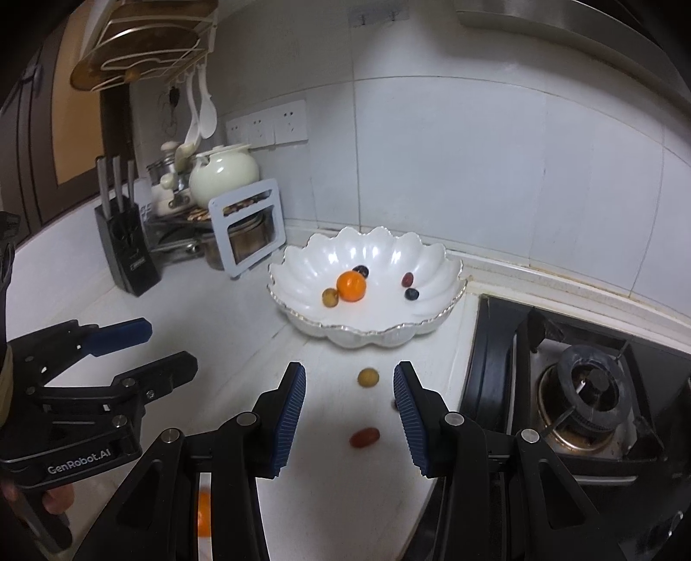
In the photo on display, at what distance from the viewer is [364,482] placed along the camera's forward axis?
7.68 inches

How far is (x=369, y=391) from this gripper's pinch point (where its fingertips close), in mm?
168

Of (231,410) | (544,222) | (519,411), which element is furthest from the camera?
(544,222)

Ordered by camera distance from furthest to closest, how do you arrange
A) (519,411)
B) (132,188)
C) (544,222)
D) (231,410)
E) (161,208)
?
(161,208)
(132,188)
(544,222)
(231,410)
(519,411)

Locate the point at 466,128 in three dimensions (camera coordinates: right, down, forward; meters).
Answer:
(0.187, -0.269, 0.334)

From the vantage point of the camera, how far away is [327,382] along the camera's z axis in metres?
0.295

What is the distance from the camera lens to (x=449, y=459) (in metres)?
0.063

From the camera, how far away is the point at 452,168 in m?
0.384

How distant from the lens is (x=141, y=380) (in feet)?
0.312

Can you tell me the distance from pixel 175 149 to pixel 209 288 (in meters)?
0.395

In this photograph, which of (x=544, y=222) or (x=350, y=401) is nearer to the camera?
(x=350, y=401)

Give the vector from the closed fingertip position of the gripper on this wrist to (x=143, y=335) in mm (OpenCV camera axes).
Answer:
(-154, -8, 23)

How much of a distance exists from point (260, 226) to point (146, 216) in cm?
38.7

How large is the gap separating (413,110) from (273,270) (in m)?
0.350

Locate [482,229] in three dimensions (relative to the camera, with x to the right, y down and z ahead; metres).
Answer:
(0.234, -0.119, 0.416)

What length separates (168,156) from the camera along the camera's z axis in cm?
48.9

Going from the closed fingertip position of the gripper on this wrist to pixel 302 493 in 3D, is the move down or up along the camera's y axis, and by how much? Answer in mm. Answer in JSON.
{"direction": "down", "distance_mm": 137}

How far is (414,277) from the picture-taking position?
0.443 m

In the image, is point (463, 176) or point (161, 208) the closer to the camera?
point (463, 176)

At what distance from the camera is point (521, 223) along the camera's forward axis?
1.224 feet

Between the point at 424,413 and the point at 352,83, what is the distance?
0.511 m

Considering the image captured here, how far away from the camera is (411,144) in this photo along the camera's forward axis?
0.393 m

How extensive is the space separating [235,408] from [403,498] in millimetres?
201

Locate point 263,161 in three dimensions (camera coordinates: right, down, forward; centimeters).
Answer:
(-20.2, -32.1, 54.7)

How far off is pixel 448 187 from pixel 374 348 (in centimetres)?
29.7

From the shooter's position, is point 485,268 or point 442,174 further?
point 485,268

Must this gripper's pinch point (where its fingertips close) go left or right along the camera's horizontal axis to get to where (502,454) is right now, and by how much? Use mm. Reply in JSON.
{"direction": "right", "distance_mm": 46}
